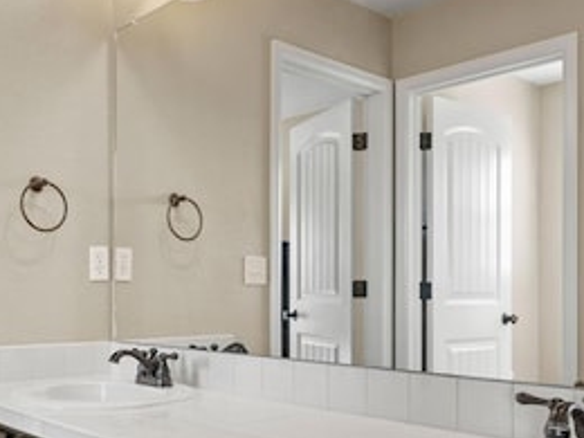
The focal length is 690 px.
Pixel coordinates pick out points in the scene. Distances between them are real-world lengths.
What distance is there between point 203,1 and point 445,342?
129 cm

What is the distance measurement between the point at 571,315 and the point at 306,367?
672 mm

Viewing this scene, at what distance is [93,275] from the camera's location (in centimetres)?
232

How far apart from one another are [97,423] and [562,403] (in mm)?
927

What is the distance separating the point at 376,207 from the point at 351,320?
28 cm

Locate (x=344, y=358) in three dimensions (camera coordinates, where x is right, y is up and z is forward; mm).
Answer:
(123, -343, 1680)

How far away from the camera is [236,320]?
198cm

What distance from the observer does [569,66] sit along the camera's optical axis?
1346 millimetres

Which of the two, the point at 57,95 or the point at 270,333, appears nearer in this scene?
the point at 270,333

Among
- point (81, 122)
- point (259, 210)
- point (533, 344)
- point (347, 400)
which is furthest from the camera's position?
point (81, 122)

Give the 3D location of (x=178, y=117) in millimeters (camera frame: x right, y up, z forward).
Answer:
(-377, 323, 2249)

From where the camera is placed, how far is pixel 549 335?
4.37 ft

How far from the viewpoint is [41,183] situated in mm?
2188

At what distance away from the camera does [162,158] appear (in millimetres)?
2262

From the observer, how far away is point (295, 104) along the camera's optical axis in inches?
73.0

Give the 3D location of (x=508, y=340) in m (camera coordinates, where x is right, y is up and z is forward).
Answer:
(0.42, -0.24, 1.39)

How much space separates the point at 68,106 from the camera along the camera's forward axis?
7.56 feet

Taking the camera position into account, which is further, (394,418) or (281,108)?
(281,108)

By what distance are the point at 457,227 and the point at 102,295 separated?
1345 millimetres

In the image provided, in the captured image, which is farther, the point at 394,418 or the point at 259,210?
the point at 259,210

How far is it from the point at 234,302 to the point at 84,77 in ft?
3.23

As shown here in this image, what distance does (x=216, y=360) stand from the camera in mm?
1998

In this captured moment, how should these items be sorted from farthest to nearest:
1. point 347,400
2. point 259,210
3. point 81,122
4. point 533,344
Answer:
point 81,122 → point 259,210 → point 347,400 → point 533,344
